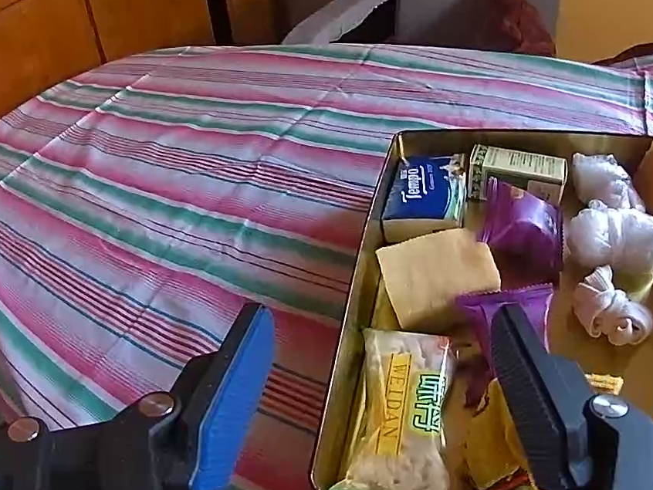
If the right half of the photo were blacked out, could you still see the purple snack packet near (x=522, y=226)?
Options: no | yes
no
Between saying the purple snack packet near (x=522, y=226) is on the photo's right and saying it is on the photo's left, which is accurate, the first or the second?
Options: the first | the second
the first
